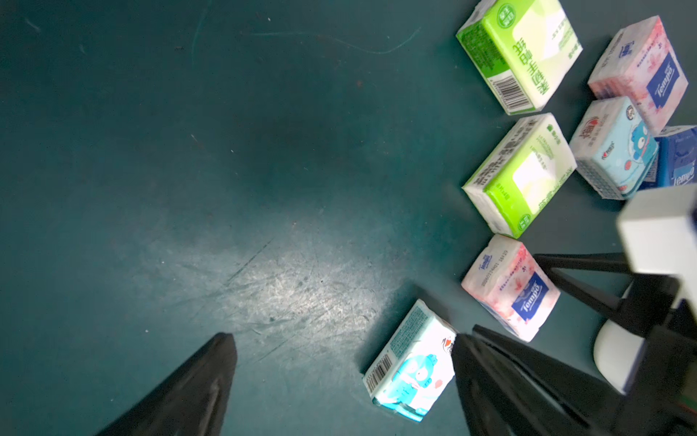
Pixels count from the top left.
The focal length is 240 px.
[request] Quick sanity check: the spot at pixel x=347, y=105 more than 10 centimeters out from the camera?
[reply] yes
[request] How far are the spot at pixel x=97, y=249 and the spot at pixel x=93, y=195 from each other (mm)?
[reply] My estimate is 27 millimeters.
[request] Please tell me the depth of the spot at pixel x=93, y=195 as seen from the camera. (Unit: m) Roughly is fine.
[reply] Roughly 0.13 meters.
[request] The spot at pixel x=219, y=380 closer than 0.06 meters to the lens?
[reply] no
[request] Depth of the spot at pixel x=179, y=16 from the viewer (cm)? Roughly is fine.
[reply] It's roughly 12 centimeters from the lens.
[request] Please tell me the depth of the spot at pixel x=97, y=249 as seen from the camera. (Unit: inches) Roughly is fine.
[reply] The depth is 5 inches.
